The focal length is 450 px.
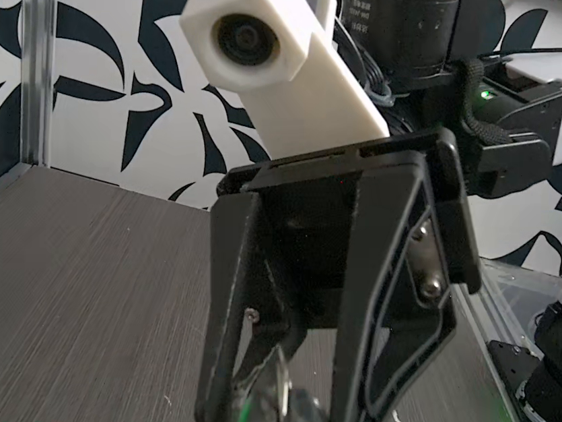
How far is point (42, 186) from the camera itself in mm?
695

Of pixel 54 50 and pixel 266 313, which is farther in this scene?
pixel 54 50

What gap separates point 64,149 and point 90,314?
13.83 inches

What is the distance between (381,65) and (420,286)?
0.340ft

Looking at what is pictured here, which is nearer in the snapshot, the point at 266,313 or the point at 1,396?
the point at 266,313

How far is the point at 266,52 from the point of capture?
0.136 m

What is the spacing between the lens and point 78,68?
2.285 feet

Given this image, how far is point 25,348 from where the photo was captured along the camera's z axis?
1.536 feet

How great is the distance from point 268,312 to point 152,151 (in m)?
0.634

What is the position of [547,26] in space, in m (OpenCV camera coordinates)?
(0.389, -0.254, 0.645)

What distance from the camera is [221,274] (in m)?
0.158

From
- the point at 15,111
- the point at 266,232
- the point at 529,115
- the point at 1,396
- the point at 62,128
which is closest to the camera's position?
the point at 266,232

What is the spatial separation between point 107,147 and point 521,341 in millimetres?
715

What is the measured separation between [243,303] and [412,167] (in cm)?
7.2

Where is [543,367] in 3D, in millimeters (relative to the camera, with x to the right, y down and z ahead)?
(310, 170, 562)

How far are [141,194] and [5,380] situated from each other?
0.361 metres

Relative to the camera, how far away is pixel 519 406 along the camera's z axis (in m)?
0.583

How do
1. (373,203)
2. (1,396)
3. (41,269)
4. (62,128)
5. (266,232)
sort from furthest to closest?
(62,128) → (41,269) → (1,396) → (266,232) → (373,203)

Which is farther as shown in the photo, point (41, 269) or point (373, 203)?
point (41, 269)

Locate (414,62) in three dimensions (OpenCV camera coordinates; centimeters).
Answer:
(6.5, -6.8, 21.5)

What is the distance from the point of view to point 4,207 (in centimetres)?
63.3

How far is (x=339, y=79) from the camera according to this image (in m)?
0.155

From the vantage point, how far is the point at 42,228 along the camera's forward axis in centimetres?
62.1
